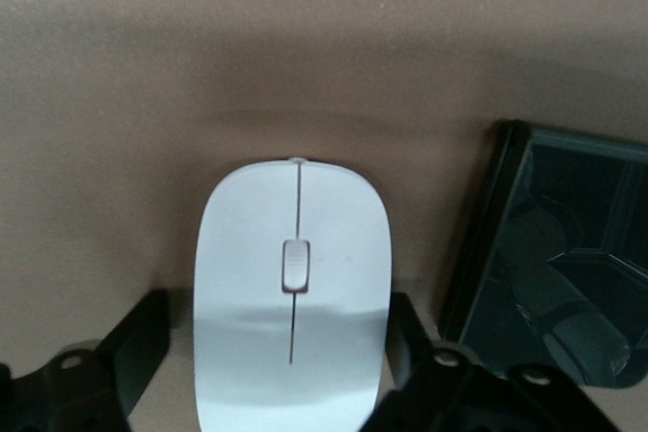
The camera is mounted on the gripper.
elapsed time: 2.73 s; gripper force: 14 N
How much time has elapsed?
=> 2.73 s
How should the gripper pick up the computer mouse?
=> Close the fingers gently on its left and right sides, keeping pressure off the buttons and scroll wheel.
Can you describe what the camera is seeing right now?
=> A computer mouse lies between the black fingers of a gripper on a plain brownish surface. To the right is a dark object with a glossy, reflective face, only partly in view.
What translation, sideways and vertical only, points the jaws at the mouse near (293,297) (mm)? Number only. Positive means right and down.
=> 7, -28
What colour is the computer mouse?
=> White
